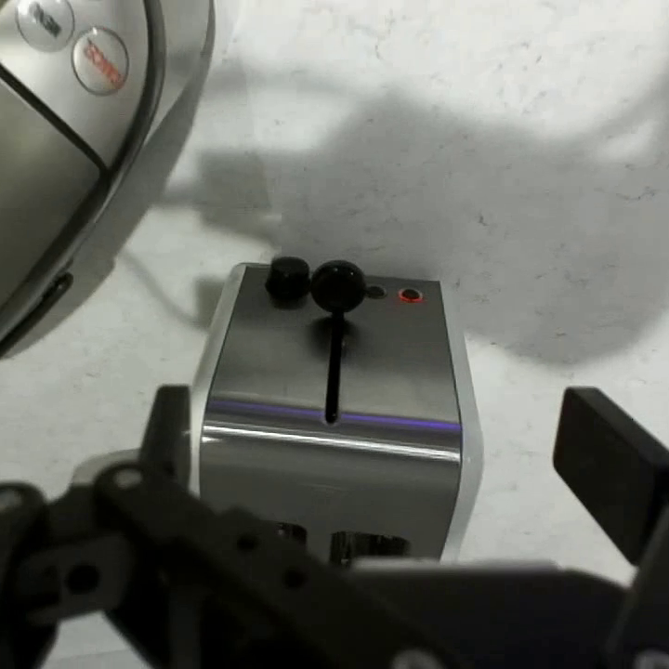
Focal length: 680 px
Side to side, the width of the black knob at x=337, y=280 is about 3.2cm.
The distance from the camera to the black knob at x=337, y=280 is 39.3cm.
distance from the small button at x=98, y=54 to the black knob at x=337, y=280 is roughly 19.1cm
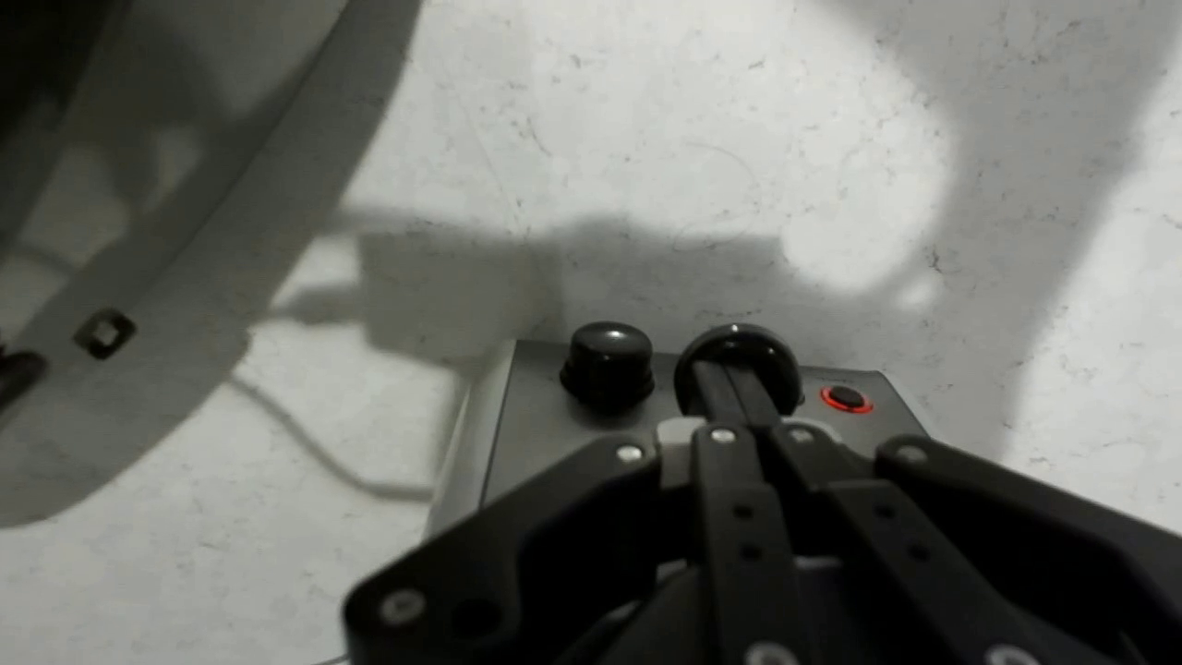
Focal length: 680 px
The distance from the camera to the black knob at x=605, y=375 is 19.9cm.
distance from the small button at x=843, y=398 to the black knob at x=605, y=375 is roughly 7.8cm
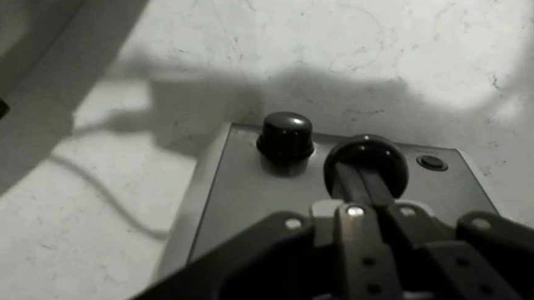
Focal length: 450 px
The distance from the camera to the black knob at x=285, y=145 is 22.1cm.
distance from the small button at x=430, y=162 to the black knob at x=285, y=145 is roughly 7.7cm
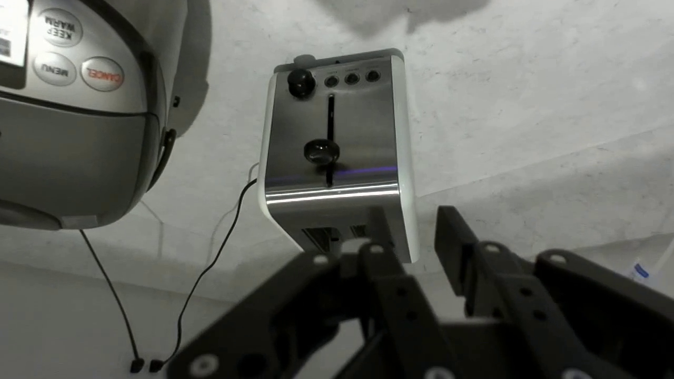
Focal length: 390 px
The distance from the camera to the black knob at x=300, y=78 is 40.0cm.
